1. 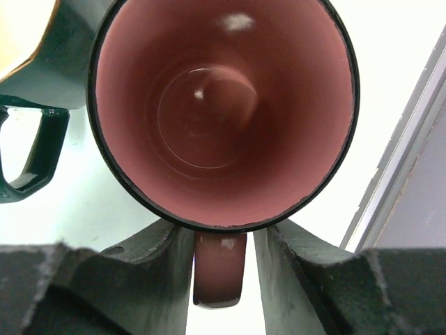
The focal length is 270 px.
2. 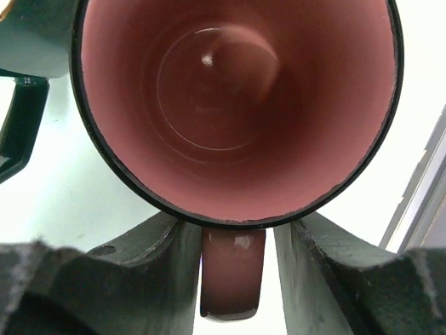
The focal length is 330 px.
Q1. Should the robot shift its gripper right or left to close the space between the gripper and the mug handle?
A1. left

